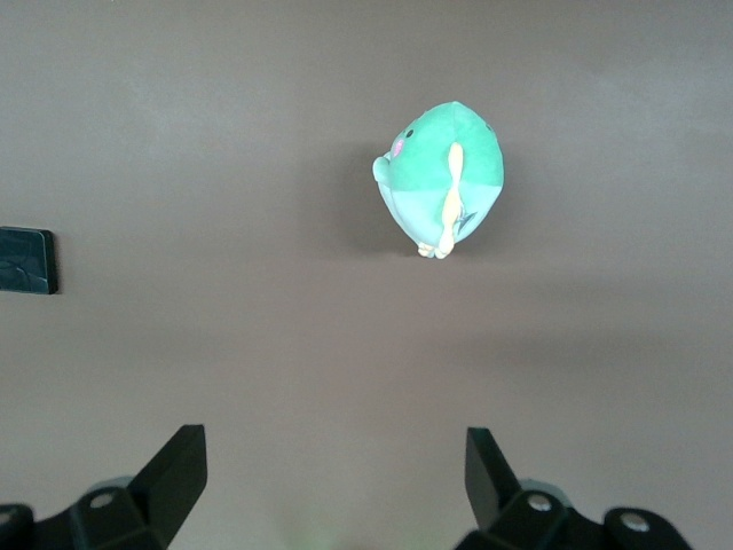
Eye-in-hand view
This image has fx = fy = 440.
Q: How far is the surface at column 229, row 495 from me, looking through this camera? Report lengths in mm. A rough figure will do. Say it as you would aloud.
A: Six hundred fifty millimetres.
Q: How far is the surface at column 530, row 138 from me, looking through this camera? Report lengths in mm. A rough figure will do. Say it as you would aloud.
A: Five hundred twenty-nine millimetres.
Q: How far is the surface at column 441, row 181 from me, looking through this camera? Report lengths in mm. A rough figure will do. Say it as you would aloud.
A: Three hundred sixty-nine millimetres.
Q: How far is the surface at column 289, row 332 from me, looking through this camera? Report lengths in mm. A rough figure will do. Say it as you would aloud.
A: Five hundred ninety-two millimetres.
